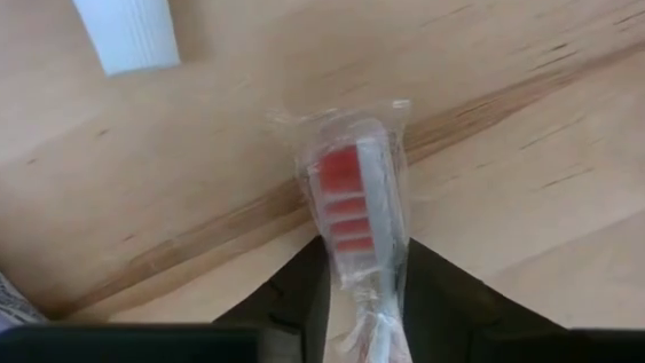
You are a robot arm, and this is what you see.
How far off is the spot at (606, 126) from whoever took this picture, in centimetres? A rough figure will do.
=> approximately 10 centimetres
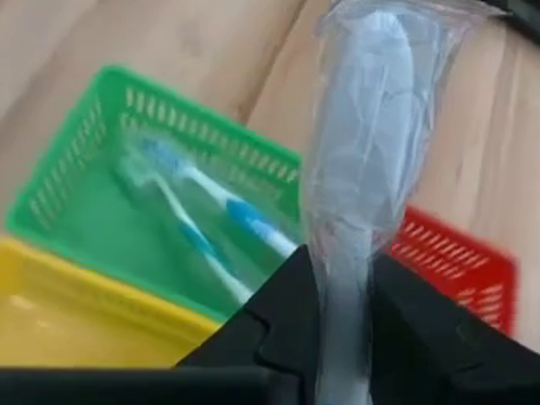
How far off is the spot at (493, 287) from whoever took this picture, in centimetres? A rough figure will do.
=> approximately 36 centimetres
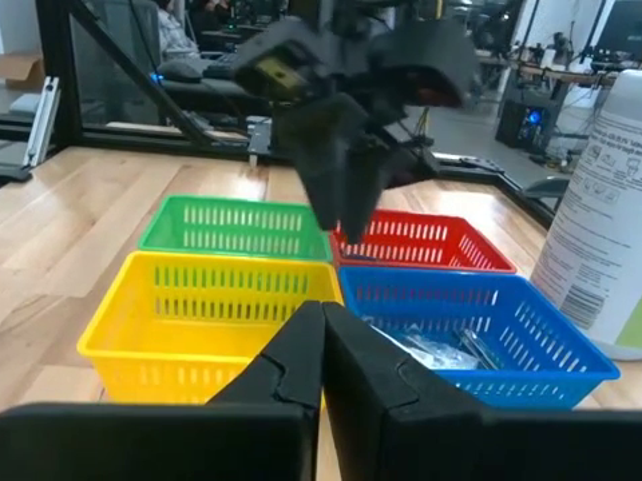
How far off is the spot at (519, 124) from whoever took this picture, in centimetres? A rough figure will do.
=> approximately 490 centimetres
